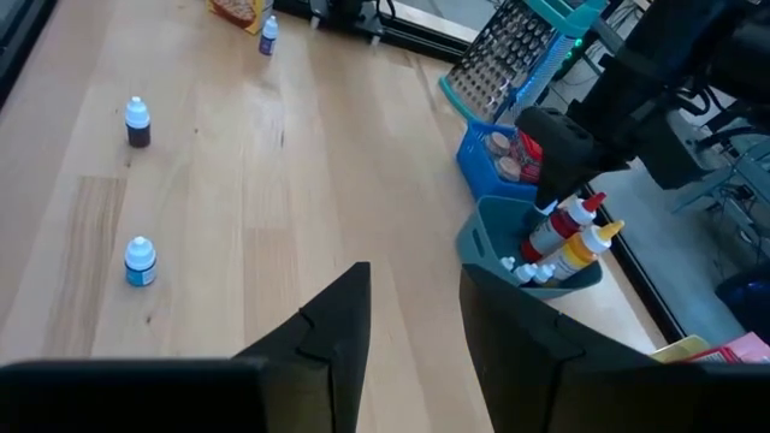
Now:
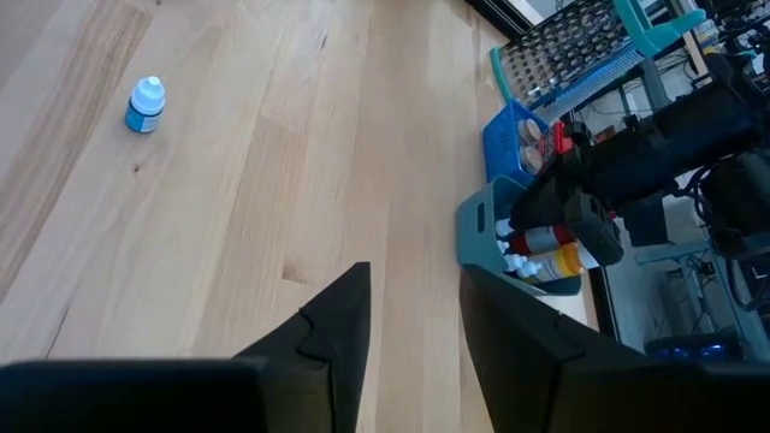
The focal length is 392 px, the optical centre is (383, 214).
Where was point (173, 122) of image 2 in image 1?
[169, 264]
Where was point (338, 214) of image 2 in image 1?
hidden
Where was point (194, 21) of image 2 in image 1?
[163, 167]
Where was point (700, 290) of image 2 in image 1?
[747, 216]
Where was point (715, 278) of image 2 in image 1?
[756, 199]
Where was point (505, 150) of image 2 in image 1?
[482, 169]
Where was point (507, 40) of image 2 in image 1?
[450, 65]
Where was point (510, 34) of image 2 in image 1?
[452, 59]
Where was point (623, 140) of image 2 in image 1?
moved
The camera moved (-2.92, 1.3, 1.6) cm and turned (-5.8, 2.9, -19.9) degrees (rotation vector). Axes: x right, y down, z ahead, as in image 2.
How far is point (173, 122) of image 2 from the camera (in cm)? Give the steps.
Same point in image 1: (169, 264)
Lens distortion: small
With the camera's turn undone = (169, 264) rotated by (5.8, -2.9, 19.9) degrees = (145, 144)
Parallax in x = 145 - 173 = -28 px
Pixels from centre = 145 - 383 = -238 px
Depth = (focal length * move right - pixels from centre * move ahead) / parallax = (392 * (-2.92) - (-238) * 1.6) / (-28) = (-1144.64 - (-380.8)) / (-28) = -763.84 / (-28) = 27.3 cm
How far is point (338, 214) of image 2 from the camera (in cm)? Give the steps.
Same point in image 1: hidden, so can't triangulate
Depth by eye ~ 34.0 cm
